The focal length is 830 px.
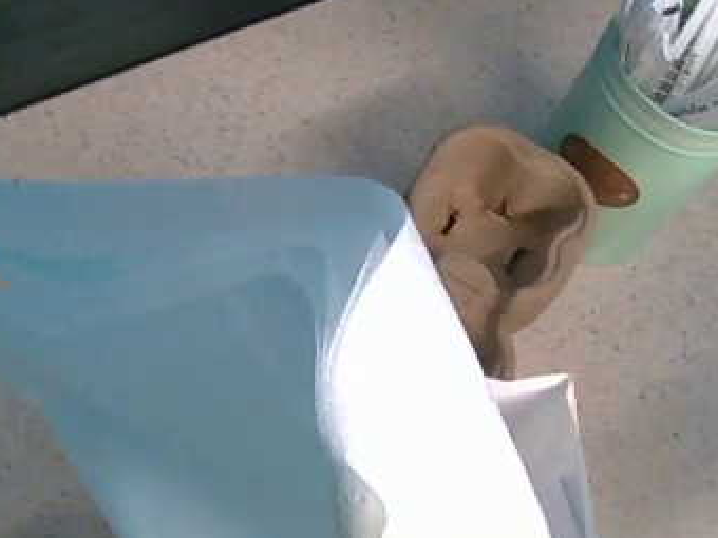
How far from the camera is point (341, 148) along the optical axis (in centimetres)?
58.8

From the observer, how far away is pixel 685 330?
0.573 meters

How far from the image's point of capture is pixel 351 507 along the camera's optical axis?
0.087 metres

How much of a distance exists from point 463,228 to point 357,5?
0.797 ft

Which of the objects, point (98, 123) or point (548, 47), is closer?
point (98, 123)

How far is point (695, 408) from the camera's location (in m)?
0.546

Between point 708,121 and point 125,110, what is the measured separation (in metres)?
0.372

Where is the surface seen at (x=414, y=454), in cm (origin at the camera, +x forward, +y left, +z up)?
(10.2, -0.7, -2.3)

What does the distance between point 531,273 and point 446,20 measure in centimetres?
27.9

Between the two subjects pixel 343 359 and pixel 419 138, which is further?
pixel 419 138

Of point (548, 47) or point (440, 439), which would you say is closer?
point (440, 439)

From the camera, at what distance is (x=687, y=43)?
490mm

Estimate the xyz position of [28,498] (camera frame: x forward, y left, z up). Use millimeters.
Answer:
(444, 182, -127)

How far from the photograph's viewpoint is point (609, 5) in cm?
70.5

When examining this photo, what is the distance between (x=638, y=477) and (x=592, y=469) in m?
0.032

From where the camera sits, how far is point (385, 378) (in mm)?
99

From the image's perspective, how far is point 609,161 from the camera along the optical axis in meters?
0.492

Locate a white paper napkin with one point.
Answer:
[224, 380]
